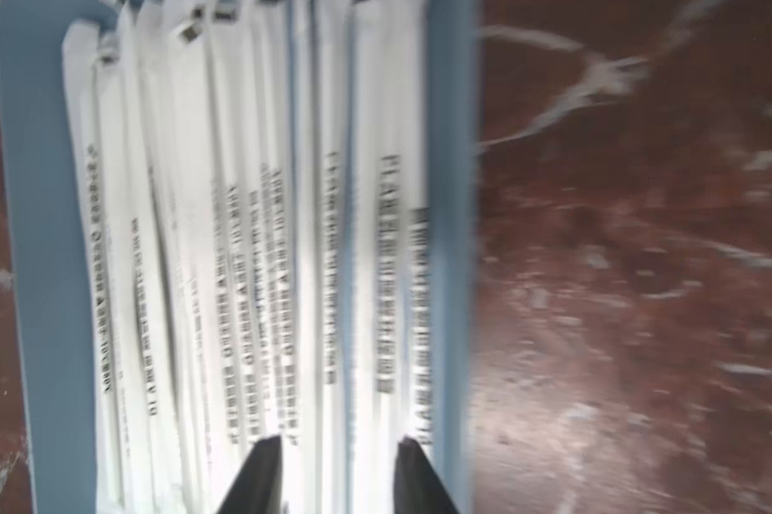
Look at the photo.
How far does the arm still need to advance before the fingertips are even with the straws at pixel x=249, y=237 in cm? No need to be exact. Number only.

11

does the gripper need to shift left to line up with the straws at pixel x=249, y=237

Yes.

